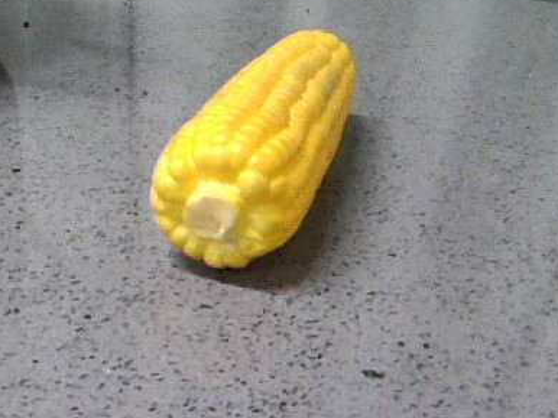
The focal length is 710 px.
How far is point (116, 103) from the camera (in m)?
0.339
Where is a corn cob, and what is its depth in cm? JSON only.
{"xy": [256, 143], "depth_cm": 20.6}
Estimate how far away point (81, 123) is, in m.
0.318
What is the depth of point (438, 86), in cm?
39.1
